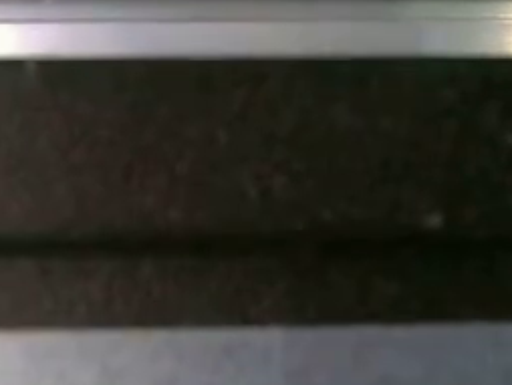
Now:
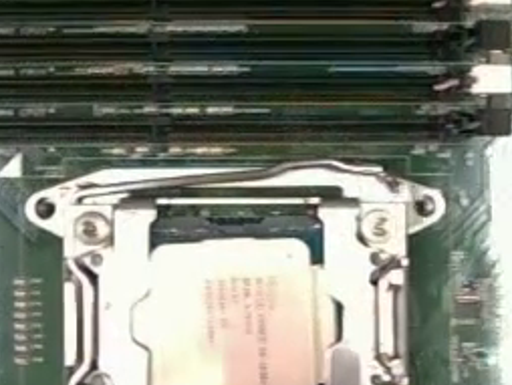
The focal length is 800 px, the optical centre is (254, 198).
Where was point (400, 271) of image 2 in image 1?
out of view
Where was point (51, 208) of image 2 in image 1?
out of view
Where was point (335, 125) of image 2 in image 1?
out of view
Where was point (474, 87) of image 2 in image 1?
out of view
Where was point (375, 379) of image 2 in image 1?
out of view
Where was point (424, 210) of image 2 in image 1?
out of view
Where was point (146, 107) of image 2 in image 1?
out of view
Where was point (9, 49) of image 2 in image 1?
out of view
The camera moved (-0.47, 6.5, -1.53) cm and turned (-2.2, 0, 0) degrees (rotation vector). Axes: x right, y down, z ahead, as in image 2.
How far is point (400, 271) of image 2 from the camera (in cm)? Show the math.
Match in image 1: out of view, so can't triangulate
Depth by eye ≈ 19.4 cm
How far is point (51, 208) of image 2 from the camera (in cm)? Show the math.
Match in image 1: out of view, so can't triangulate
Depth by eye ≈ 19.8 cm
